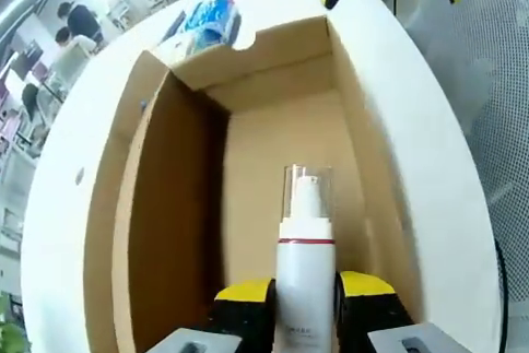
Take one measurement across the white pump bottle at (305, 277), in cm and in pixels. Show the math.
Real size: about 2.9 cm
Opposite edges: (275, 277), (335, 278)
Size in pixels = sqrt((335 - 275)^2 + (278 - 277)^2) = 60 px
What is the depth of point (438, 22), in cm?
21.3
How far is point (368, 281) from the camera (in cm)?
9.4
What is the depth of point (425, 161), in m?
0.191
